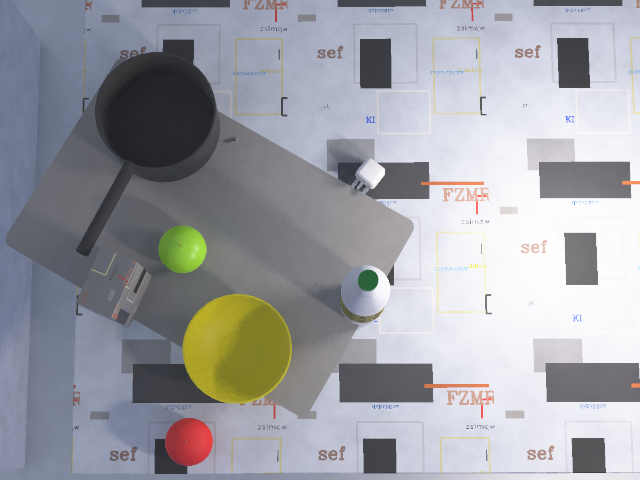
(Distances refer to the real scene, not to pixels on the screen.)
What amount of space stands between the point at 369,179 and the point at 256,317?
301 millimetres

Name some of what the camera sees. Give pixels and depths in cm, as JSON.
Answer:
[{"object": "charger", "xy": [368, 175], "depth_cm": 202.1}, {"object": "bottle", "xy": [364, 294], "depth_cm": 178.1}]

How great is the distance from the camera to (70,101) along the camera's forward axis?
2926 millimetres

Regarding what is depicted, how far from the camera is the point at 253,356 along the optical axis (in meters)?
2.010

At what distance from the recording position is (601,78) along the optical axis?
2.091m

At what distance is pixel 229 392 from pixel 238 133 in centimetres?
45.0

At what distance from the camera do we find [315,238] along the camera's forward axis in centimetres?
204.6

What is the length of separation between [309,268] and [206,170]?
0.248 metres

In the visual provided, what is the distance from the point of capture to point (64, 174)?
206.6 centimetres

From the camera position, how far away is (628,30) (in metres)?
2.105

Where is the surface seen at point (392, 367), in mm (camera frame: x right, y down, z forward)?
(122, 215, 2010)

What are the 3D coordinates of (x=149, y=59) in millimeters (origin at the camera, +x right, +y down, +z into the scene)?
(-287, -304, 2005)

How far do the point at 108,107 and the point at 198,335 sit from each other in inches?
16.59

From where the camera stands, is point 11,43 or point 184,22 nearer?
point 184,22

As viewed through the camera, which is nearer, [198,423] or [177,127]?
[198,423]

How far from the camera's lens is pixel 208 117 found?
207.8 cm

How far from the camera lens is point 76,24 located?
2.959 metres

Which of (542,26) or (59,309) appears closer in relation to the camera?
(542,26)
